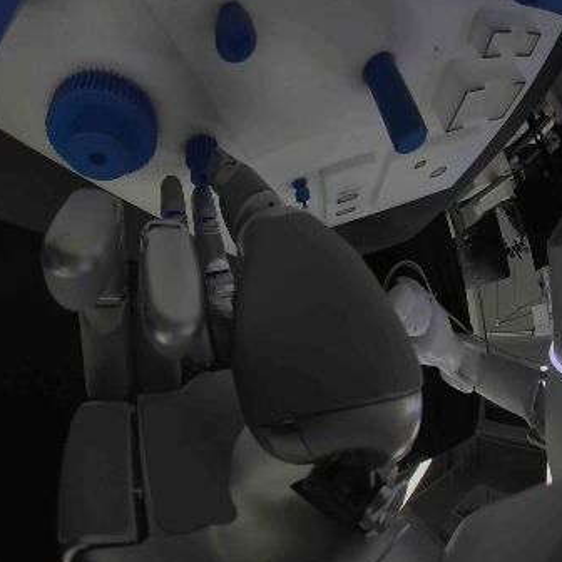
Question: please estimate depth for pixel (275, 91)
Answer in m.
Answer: Approx. 0.09 m.

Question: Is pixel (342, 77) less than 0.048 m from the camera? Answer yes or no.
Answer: No.

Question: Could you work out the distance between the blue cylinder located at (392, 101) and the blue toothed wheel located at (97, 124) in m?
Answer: Approx. 0.13 m.

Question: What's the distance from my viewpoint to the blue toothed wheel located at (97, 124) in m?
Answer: Approx. 0.07 m.

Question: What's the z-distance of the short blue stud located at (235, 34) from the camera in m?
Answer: Approx. 0.05 m.

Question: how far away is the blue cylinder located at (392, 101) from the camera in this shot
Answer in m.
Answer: Approx. 0.08 m.

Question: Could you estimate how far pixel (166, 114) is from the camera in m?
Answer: Approx. 0.10 m.

